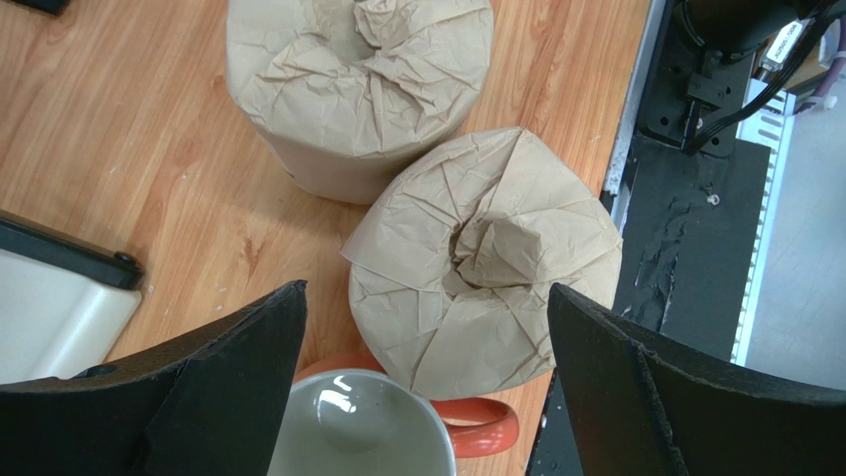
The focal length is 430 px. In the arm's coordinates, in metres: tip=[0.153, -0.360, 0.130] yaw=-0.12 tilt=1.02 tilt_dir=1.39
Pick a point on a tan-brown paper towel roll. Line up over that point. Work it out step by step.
Tan-brown paper towel roll: pixel (357, 73)
Where the gripper would land: (424, 296)
Gap right in the image ≈ -0.027 m
Gap up in the image ≈ 0.082 m
Image right, in the arm's axes = (cos(yaw), sin(yaw)) = (cos(-0.12), sin(-0.12)) = (0.993, -0.120)
Image up, in the arm's axes = (-sin(yaw), cos(yaw)) = (0.120, 0.993)
Move = gap right · image right + gap up · image up = -0.027 · (0.993, -0.120) + 0.082 · (0.120, 0.993) = (-0.017, 0.085) m
Goal = tip + move = (0.153, -0.360) + (-0.017, 0.085) = (0.136, -0.275) m
Distance to move = √((-0.017)² + 0.085²) = 0.087 m
Lined up before moving (within 0.02 m)? 0.087 ≥ 0.02, so no
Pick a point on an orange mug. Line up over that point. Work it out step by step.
Orange mug: pixel (483, 438)
Where the gripper would land: (424, 296)
Gap right in the image ≈ 0.027 m
Gap up in the image ≈ -0.057 m
Image right, in the arm's axes = (cos(yaw), sin(yaw)) = (cos(-0.12), sin(-0.12)) = (0.993, -0.120)
Image up, in the arm's axes = (-sin(yaw), cos(yaw)) = (0.120, 0.993)
Move = gap right · image right + gap up · image up = 0.027 · (0.993, -0.120) + (-0.057) · (0.120, 0.993) = (0.020, -0.060) m
Goal = tip + move = (0.153, -0.360) + (0.020, -0.060) = (0.173, -0.420) m
Distance to move = √(0.020² + (-0.060)²) = 0.063 m
Lined up before moving (within 0.02 m)? 0.063 ≥ 0.02, so no
